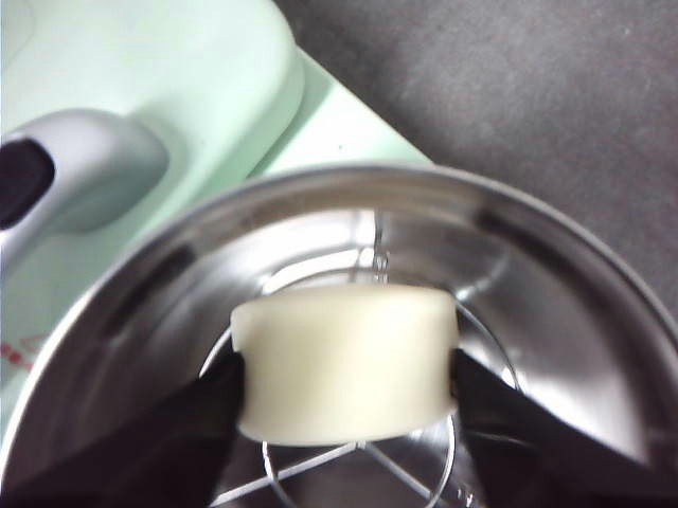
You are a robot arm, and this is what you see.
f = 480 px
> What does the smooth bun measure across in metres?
0.032 metres.
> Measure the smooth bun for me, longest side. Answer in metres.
0.046 metres.
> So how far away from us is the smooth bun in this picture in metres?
0.100 metres.
